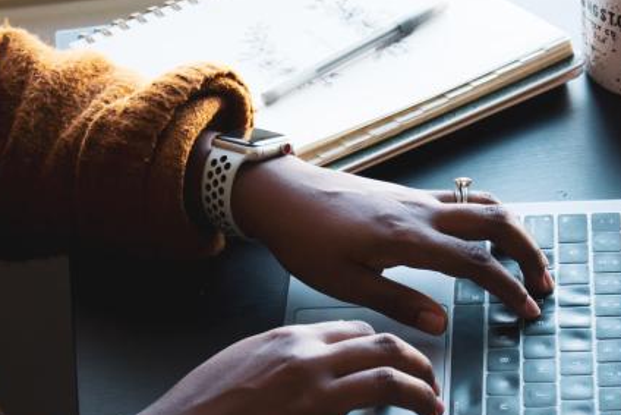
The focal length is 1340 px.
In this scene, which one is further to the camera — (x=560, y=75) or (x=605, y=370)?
(x=560, y=75)

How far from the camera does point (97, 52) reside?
972 mm

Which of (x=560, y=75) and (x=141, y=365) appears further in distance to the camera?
(x=560, y=75)

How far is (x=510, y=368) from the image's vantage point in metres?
0.75

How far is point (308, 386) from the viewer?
0.72m

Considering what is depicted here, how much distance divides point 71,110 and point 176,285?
143 millimetres

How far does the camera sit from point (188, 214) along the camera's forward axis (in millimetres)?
866

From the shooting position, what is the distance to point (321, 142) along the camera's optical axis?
90 centimetres

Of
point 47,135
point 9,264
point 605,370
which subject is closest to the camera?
point 605,370

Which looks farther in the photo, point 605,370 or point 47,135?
point 47,135

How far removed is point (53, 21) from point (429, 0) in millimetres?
444

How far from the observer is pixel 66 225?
2.98 ft

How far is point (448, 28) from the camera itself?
39.0 inches

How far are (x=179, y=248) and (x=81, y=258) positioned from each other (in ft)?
0.25

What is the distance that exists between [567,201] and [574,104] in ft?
0.38

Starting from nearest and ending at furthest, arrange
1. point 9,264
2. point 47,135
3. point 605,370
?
1. point 605,370
2. point 47,135
3. point 9,264

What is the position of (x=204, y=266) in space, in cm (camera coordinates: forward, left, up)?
(87, 7, -4)

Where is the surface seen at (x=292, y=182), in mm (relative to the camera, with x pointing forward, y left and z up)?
(850, 12, 16)

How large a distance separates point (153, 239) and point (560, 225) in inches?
10.2

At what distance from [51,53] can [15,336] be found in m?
0.53

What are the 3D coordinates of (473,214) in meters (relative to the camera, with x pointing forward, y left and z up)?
(0.81, -0.10, 0.00)

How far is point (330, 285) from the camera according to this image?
813 mm

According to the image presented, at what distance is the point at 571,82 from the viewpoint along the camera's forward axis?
3.20 ft
